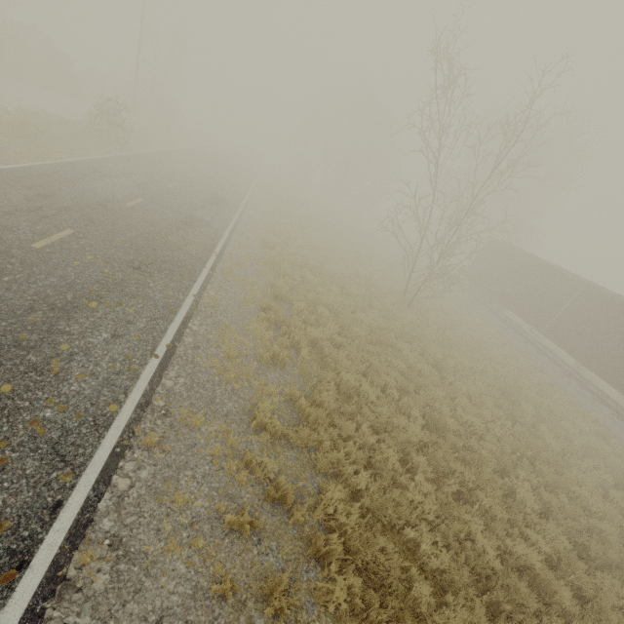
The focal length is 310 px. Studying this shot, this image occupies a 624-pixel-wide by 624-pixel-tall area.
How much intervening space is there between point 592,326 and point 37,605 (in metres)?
22.8

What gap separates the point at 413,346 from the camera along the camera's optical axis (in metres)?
12.8

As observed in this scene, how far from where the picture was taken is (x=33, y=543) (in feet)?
11.1

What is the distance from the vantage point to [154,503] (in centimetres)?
432

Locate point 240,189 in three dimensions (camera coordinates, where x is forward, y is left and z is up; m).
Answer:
(24.20, 5.56, 9.49)

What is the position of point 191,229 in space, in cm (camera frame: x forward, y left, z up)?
(1280, 494, 338)

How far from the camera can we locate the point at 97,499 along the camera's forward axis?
4023 millimetres

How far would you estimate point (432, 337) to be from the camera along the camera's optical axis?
14594 mm

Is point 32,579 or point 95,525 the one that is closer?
point 32,579

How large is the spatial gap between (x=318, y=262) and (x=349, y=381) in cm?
1009

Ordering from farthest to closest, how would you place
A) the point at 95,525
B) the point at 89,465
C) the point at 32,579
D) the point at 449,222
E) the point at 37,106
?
1. the point at 37,106
2. the point at 449,222
3. the point at 89,465
4. the point at 95,525
5. the point at 32,579

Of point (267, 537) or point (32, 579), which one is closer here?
point (32, 579)

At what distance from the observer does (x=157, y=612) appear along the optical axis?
3.46 meters

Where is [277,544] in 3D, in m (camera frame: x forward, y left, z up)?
(4.56, 0.51, -3.40)

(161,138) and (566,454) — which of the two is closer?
(566,454)

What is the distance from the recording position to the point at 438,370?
477 inches

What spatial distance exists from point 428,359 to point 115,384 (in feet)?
34.8

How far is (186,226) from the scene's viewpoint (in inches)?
504

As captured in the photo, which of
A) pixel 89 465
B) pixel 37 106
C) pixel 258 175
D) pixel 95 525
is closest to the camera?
pixel 95 525

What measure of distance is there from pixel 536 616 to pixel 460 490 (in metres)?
2.16

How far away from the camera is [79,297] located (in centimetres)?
667
